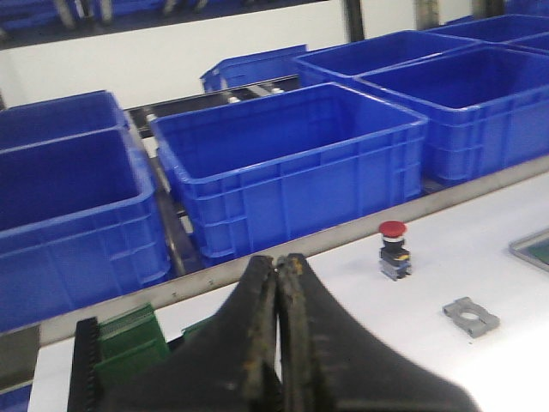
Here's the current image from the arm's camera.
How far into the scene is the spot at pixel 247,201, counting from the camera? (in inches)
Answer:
Close to 24in.
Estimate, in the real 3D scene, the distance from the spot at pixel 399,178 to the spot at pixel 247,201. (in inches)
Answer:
11in or so.
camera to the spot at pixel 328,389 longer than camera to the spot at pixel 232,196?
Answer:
No.
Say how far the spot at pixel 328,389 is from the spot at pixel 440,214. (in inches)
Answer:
It's about 30in.
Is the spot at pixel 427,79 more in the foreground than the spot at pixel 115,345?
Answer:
No.
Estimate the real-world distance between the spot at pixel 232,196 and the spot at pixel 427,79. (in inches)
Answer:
28in
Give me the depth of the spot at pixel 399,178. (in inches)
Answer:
29in, roughly.
